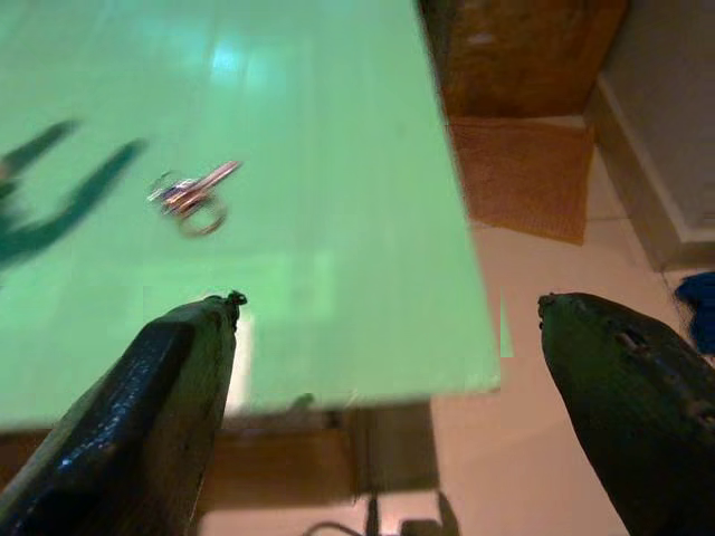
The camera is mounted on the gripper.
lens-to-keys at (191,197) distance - 26 centimetres.
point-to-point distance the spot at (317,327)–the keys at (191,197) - 11 centimetres.
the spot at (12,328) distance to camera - 22 centimetres.
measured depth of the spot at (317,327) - 21 centimetres.
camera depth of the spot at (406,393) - 19 centimetres.
